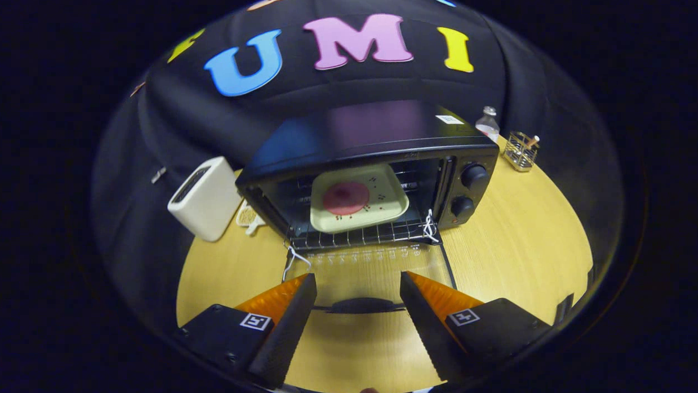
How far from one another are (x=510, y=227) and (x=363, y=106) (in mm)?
396

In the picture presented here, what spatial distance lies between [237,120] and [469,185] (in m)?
0.723

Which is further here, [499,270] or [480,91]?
[480,91]

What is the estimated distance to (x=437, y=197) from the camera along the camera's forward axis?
0.223m

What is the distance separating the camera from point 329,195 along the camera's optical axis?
0.958 feet

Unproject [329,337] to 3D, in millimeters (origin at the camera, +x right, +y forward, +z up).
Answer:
(-31, 187, -234)

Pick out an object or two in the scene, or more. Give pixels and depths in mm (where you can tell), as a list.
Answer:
- pale wood-grain table (522, 241)
- toaster oven (378, 163): 176 mm
- wire mesh basket (520, 152)
- wire rack (355, 235)
- white rounded box (205, 198): 320 mm
- small clear bottle (487, 124)

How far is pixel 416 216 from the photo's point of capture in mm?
272

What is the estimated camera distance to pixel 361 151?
0.581 ft

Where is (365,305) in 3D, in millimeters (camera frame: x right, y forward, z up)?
(22, 217, -177)

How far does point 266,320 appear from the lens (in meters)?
0.063

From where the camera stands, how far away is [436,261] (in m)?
0.250

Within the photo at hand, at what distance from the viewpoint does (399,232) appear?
253 mm

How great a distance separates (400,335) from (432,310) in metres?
0.177

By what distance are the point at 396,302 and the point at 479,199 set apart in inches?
8.33

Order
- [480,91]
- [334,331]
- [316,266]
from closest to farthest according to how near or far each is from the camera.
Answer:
1. [334,331]
2. [316,266]
3. [480,91]

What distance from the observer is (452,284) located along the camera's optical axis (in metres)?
0.216
